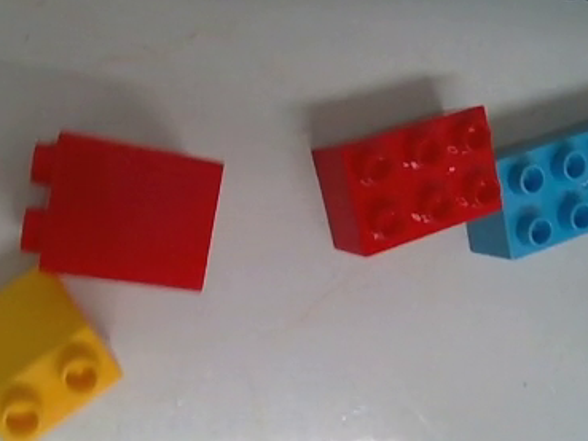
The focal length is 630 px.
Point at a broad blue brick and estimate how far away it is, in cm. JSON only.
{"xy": [572, 185], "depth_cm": 19.2}
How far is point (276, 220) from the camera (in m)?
0.186
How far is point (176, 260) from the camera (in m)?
0.147
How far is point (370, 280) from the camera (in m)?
0.198
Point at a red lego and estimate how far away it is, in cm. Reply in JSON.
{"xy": [129, 212], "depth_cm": 14.2}
